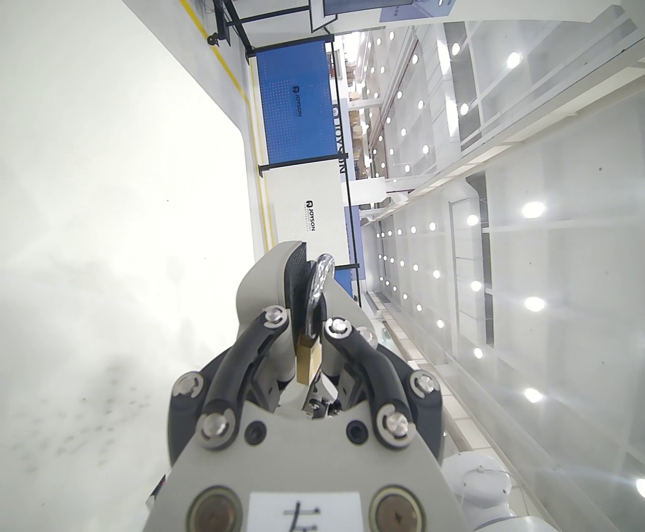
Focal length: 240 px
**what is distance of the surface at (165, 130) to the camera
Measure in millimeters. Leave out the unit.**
336

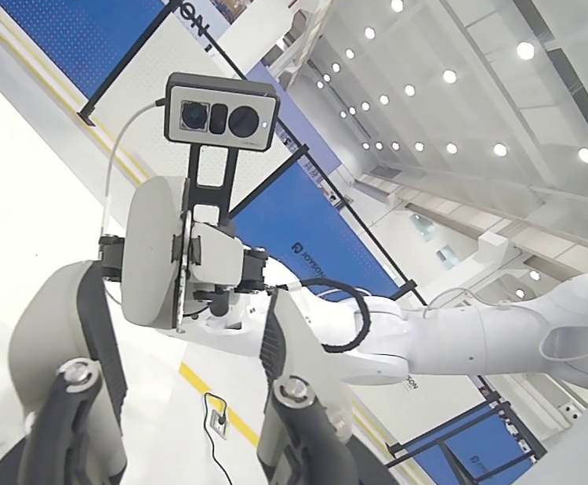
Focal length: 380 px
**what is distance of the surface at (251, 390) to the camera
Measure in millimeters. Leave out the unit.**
2265

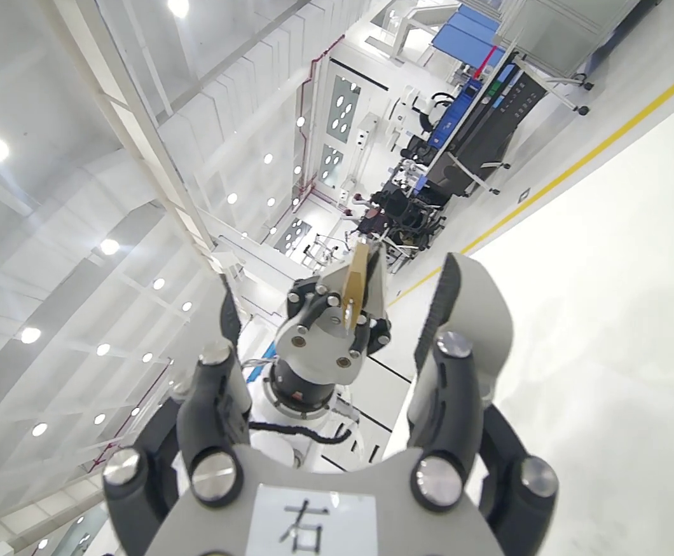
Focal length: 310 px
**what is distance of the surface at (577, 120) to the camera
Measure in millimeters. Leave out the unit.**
2278

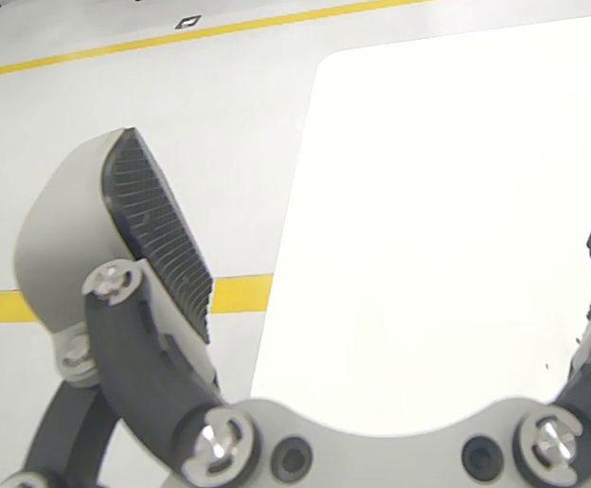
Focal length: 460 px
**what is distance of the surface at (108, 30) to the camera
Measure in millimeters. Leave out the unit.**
2656

